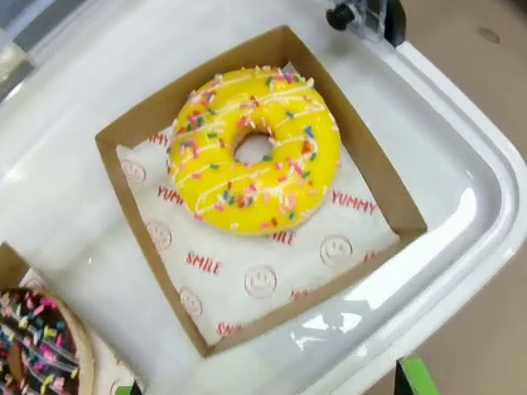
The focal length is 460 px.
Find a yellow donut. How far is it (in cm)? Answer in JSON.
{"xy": [266, 197], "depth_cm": 22.4}
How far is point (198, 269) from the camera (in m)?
0.246
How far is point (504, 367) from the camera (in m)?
0.228
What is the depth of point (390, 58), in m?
0.238
